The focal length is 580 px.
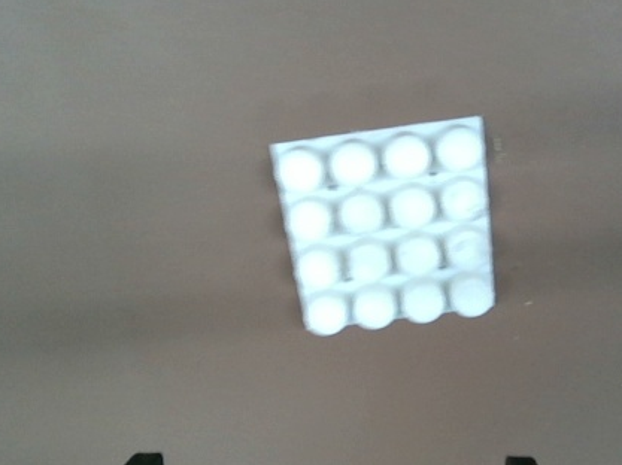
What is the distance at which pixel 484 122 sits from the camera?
349 millimetres

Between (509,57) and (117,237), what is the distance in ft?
0.895

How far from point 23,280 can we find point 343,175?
9.07 inches

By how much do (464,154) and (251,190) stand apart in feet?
0.445

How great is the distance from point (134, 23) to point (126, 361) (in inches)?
8.91

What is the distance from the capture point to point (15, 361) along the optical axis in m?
0.430

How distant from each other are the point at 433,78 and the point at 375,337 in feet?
0.585

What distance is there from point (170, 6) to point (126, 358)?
0.237 metres

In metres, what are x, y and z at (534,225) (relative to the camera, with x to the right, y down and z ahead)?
(0.147, -0.005, 0.366)

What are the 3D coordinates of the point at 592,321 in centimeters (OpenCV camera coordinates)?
(19.7, 6.2, 38.1)

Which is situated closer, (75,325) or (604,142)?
(604,142)

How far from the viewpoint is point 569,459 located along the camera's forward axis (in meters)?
0.416

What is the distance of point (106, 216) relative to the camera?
39.0 cm

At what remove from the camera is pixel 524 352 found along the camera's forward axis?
0.394 metres

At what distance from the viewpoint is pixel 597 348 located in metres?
0.386

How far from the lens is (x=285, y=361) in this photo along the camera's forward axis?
16.24 inches

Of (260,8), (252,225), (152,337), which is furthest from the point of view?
(152,337)

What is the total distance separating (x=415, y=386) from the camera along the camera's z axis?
40.9 cm

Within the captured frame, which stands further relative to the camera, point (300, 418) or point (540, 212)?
point (300, 418)

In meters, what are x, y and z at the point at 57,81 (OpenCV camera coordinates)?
(-0.150, -0.090, 0.366)

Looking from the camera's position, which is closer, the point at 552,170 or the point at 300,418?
the point at 552,170

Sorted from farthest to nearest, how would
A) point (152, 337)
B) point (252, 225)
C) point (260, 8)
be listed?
1. point (152, 337)
2. point (252, 225)
3. point (260, 8)

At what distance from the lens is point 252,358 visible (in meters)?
0.414
